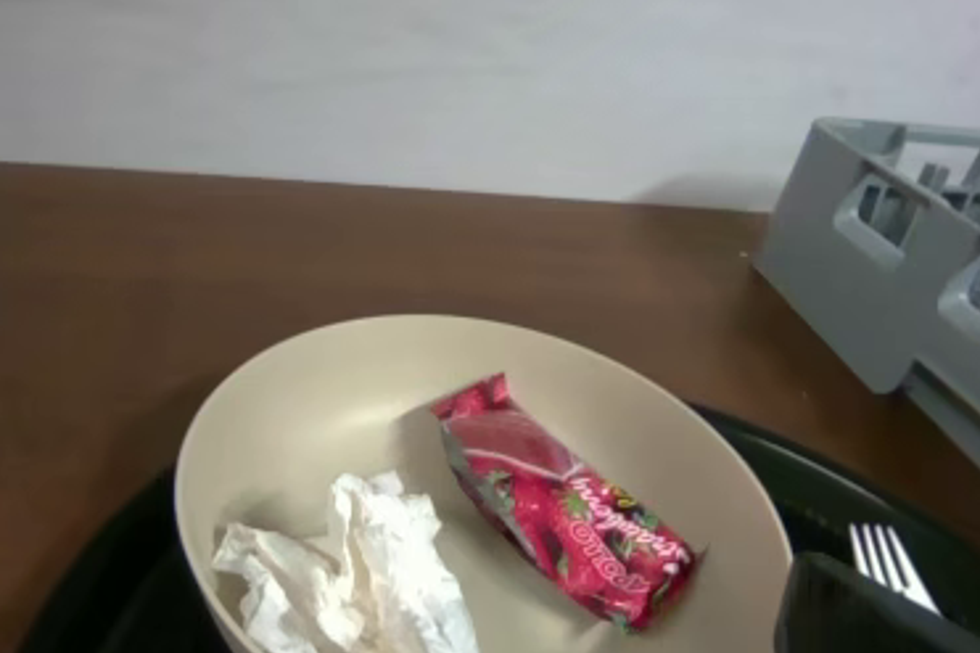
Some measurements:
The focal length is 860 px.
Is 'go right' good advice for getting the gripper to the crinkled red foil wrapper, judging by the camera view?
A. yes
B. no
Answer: A. yes
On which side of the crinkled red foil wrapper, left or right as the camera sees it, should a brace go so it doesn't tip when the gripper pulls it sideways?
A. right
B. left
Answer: B. left
